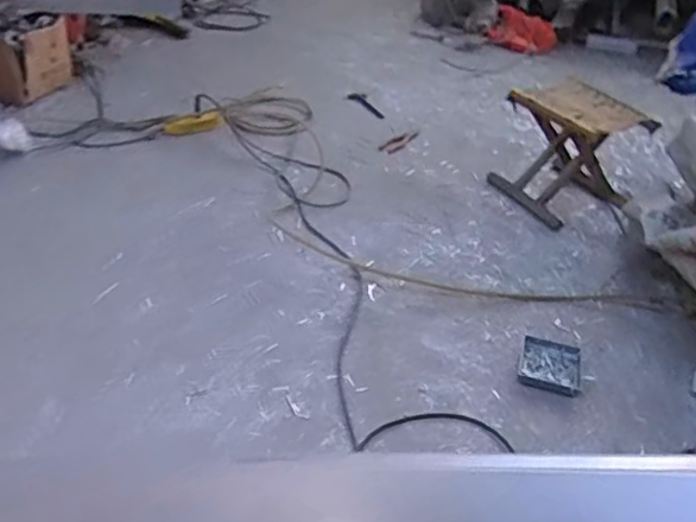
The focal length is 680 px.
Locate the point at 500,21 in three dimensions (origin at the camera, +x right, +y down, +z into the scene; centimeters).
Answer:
(59.4, -93.1, 262.9)

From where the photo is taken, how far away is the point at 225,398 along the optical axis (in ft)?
3.641

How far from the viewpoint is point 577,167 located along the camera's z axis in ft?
5.672

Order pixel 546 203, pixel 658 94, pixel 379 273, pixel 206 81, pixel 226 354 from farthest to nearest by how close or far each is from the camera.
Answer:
1. pixel 658 94
2. pixel 206 81
3. pixel 546 203
4. pixel 379 273
5. pixel 226 354

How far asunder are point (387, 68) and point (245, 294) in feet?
4.065

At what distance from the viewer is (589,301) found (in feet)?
4.511

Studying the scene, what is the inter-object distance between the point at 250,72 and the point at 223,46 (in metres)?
0.262

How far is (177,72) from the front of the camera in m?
2.121

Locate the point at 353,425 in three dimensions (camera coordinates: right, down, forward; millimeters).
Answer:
(9, 267, 1097)

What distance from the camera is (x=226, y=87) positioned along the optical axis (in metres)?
2.056

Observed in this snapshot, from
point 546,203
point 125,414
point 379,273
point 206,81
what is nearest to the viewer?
point 125,414

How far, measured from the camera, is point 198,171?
1660 mm

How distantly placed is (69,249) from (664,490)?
4.465 ft

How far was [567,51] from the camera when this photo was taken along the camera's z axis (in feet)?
8.389

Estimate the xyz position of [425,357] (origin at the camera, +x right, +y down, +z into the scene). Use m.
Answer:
(0.141, 0.175, 1.225)

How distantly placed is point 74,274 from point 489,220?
36.65 inches

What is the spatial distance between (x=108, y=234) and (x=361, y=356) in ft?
2.109

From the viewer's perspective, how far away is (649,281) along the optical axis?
4.714ft

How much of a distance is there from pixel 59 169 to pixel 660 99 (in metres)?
1.941

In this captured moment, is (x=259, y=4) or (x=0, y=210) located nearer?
(x=0, y=210)

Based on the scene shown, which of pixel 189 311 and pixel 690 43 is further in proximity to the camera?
pixel 690 43

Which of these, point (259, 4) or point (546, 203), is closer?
point (546, 203)

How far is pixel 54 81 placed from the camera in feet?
6.245
